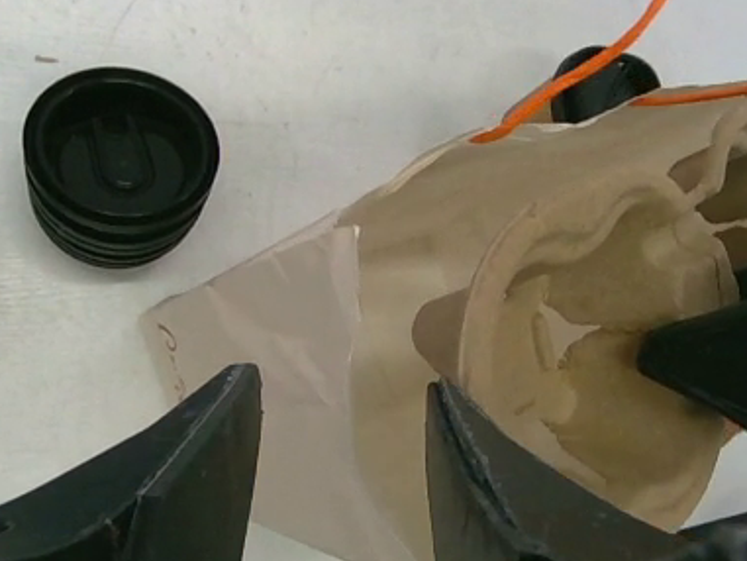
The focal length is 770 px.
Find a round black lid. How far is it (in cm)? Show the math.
Location: (120, 148)
Edges: (121, 69), (121, 265)
Size in pixels = 265 − 69 = 196 px
Physical size ≈ 9.9 cm
Distance from the camera = focal length × physical size ÷ size in pixels = 770 × 9.9 ÷ 196 = 38.9 cm
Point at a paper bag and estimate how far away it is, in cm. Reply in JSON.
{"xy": [498, 252], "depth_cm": 16.9}
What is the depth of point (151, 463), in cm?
9.4
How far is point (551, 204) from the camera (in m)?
0.182
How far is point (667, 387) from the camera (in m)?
0.224
